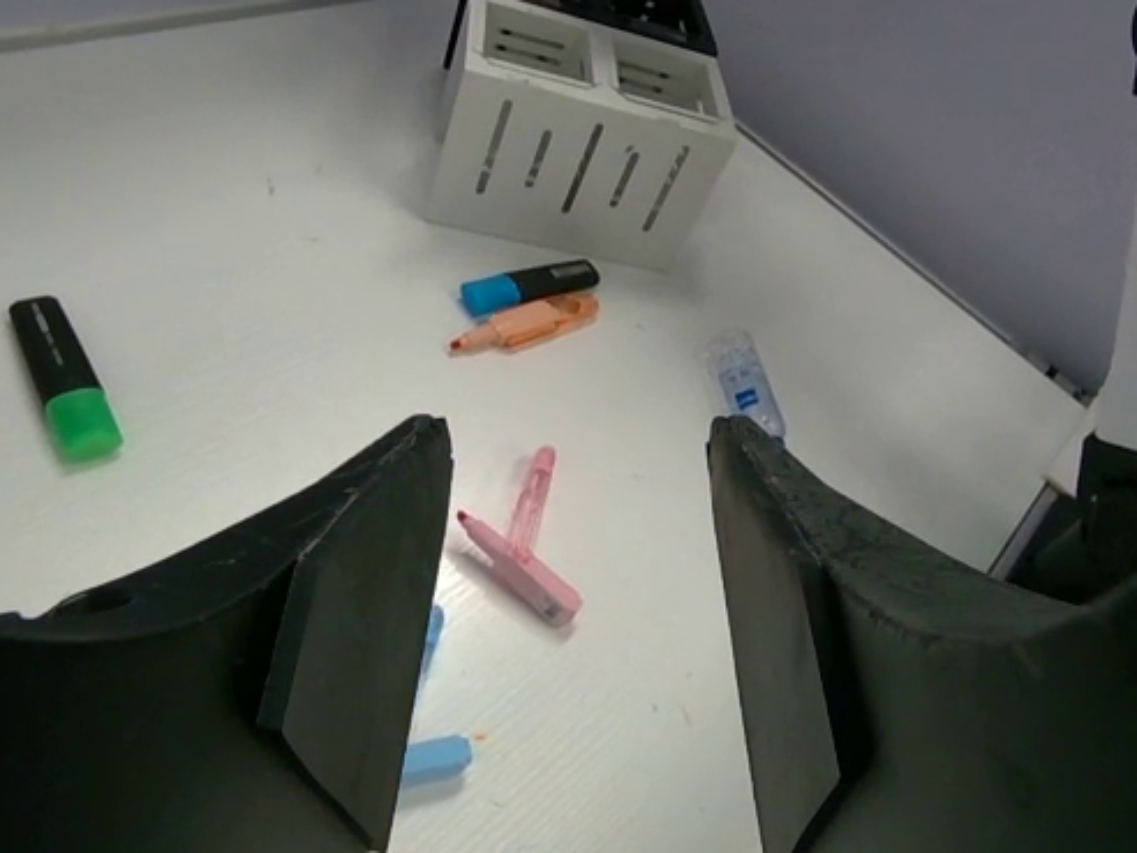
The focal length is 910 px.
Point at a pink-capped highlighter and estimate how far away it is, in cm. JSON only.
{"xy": [521, 572], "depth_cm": 45.6}
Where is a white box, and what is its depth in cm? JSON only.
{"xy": [592, 135], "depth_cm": 59.2}
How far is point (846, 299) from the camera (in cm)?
75.5
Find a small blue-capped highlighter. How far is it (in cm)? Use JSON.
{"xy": [541, 283], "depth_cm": 61.0}
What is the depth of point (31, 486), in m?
0.41
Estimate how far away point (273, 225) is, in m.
0.58
